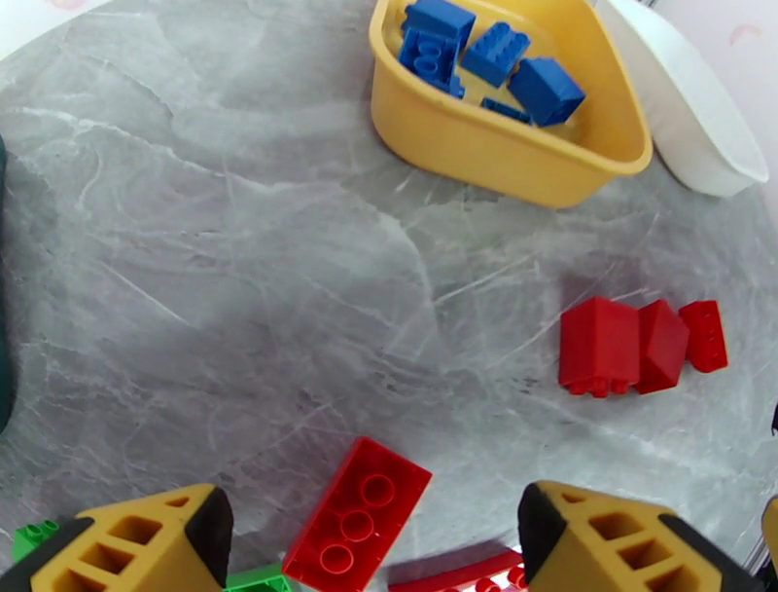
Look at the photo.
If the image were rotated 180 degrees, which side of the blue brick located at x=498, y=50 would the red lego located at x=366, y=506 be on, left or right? Right
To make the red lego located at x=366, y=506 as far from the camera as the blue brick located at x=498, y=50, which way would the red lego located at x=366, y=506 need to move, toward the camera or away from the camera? Away from the camera
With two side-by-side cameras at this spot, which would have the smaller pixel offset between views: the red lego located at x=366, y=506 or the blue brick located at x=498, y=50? The blue brick
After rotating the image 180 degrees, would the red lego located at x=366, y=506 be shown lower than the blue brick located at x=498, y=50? No
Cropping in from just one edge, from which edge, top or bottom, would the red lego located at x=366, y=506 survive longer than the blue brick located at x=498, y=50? Top
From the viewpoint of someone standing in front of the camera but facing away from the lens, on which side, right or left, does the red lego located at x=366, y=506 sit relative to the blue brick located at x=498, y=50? Left
